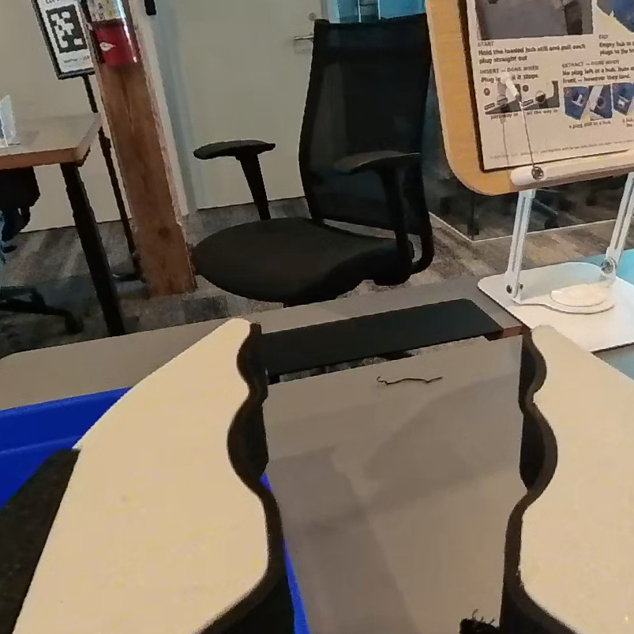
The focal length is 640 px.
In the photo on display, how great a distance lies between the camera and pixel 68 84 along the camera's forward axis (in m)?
3.719

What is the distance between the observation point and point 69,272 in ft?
10.716

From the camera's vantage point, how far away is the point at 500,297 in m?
0.738

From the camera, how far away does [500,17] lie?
0.586 meters

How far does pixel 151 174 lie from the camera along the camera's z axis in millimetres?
2618

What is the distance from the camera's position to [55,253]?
3.580m

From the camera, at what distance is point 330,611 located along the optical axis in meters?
0.360

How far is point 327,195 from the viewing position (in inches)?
78.28

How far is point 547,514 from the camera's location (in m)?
0.075
